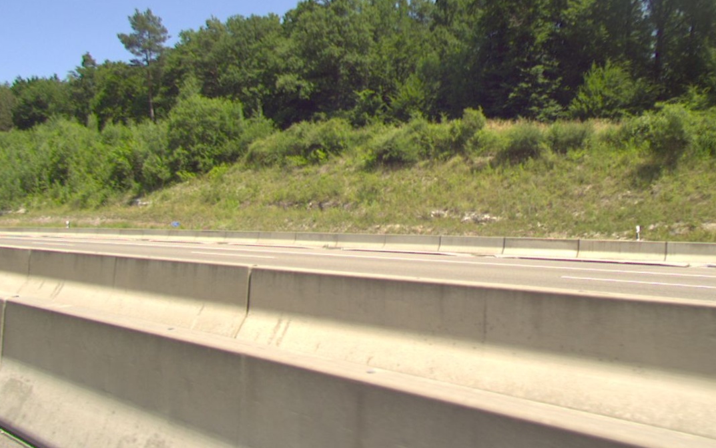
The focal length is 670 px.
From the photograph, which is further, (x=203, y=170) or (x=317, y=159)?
(x=203, y=170)

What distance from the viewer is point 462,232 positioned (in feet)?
118

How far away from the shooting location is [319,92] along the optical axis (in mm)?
71866

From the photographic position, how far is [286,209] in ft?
163

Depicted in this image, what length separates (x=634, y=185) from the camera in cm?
3242

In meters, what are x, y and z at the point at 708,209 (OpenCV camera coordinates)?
(15.44, -0.63, 28.42)

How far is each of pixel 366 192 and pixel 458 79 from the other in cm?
1886

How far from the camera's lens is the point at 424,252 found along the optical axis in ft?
105

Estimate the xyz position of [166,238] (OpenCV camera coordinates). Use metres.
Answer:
(-13.78, 1.02, 48.99)

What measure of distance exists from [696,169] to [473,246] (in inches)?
455

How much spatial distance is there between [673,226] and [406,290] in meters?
19.7

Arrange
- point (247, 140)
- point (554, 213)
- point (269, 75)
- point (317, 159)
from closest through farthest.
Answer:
point (554, 213) < point (317, 159) < point (247, 140) < point (269, 75)

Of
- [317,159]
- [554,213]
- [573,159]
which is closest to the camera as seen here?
[554,213]

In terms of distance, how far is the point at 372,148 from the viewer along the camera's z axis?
48.4m

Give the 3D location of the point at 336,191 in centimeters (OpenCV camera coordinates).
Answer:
(-150, -229, 4754)

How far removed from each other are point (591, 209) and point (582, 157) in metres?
5.10

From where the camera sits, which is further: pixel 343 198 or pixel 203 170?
pixel 203 170

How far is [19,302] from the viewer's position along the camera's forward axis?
431 inches

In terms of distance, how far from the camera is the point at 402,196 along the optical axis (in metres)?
42.5

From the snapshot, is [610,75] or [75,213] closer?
[610,75]

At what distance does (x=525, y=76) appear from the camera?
52522 millimetres

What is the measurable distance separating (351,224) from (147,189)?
3265 cm

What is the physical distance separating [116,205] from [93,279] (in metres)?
62.3
